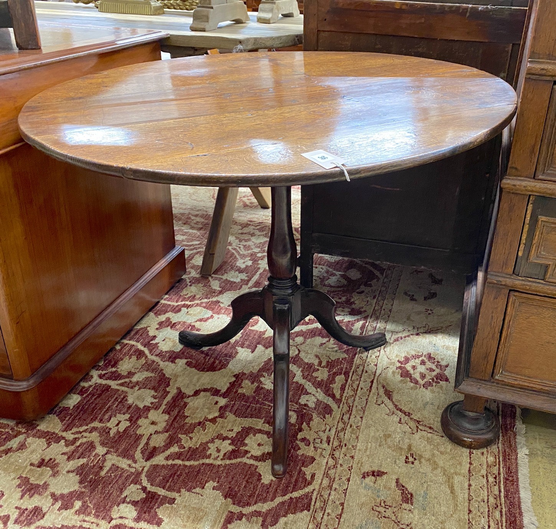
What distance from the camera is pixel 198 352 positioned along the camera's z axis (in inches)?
63.8

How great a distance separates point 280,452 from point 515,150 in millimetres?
791

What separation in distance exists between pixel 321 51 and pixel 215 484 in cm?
122

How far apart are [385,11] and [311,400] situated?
1.08 m

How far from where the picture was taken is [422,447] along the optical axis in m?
1.27

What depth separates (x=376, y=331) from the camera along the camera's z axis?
5.62 ft

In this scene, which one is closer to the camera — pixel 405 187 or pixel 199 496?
pixel 199 496

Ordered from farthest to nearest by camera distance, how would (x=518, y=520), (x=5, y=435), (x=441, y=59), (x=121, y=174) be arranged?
1. (x=441, y=59)
2. (x=5, y=435)
3. (x=518, y=520)
4. (x=121, y=174)

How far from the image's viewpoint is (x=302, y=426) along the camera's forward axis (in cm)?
134

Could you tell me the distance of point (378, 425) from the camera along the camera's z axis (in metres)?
1.34

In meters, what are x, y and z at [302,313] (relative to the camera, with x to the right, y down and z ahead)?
(0.07, 0.13, 1.49)

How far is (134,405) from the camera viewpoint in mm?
1408

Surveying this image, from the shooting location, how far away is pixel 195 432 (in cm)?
132

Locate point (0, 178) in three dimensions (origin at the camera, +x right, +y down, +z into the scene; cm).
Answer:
(-59, -18, 117)

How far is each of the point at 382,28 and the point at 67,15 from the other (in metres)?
1.40

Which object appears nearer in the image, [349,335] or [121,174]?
[121,174]

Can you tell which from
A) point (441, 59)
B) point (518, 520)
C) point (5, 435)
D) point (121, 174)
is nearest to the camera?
point (121, 174)

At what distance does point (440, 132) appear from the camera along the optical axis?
3.04 feet

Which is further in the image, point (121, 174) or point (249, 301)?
point (249, 301)

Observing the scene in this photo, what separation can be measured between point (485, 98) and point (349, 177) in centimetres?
47

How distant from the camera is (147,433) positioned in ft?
4.33

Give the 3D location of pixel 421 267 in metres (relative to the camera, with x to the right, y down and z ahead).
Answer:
(0.46, 0.01, 1.74)

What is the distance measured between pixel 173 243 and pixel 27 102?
2.76 ft
